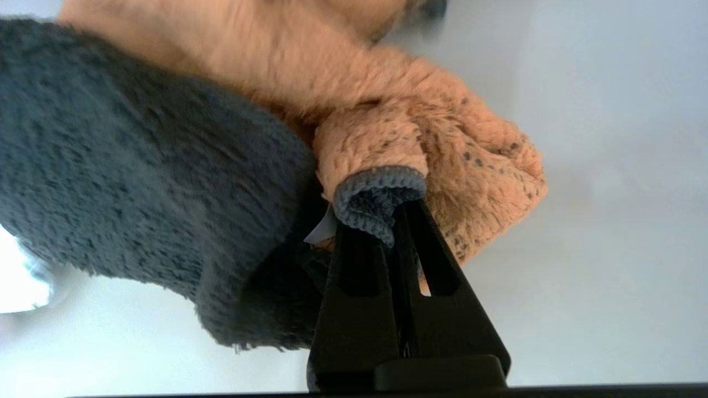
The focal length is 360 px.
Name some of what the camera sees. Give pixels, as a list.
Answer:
- towel (166, 166)

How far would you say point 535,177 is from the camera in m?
0.131

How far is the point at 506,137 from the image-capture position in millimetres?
127

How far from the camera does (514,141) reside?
0.128 meters
